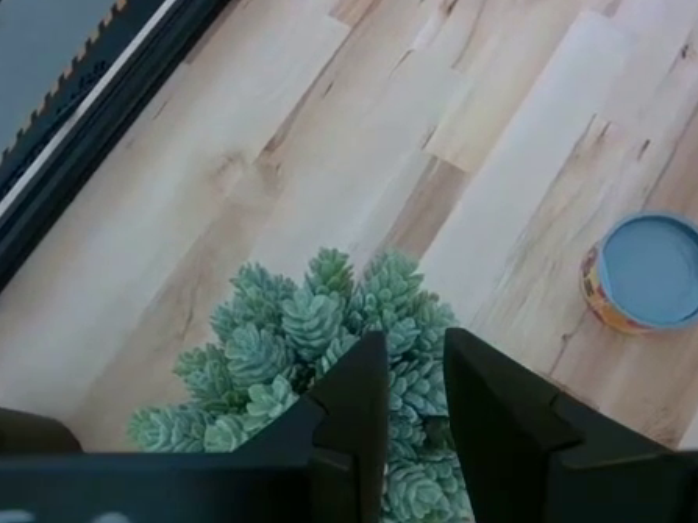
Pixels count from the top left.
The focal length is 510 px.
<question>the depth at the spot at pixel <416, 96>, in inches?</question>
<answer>Estimated at 13.6 in.</answer>
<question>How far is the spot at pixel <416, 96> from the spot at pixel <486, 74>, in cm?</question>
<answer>I'd say 5.0 cm.</answer>
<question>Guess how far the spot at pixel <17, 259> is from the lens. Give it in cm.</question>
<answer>Approximately 34.4 cm.</answer>
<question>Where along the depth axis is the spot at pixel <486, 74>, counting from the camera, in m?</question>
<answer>Estimated at 0.343 m.</answer>
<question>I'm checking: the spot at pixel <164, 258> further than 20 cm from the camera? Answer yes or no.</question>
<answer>Yes</answer>
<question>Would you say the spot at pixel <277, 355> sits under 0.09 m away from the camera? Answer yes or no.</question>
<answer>No</answer>
